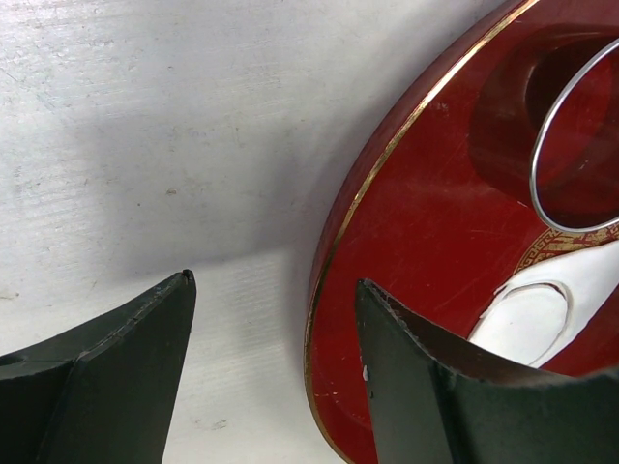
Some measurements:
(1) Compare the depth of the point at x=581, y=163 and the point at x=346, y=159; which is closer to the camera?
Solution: The point at x=346, y=159
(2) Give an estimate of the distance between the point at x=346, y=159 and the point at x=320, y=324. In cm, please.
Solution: Around 7.8 cm
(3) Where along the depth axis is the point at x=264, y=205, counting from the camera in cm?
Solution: Around 15.9 cm
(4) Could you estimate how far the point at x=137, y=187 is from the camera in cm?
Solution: Around 14.0 cm
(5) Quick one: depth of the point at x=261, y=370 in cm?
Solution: Around 20.2 cm
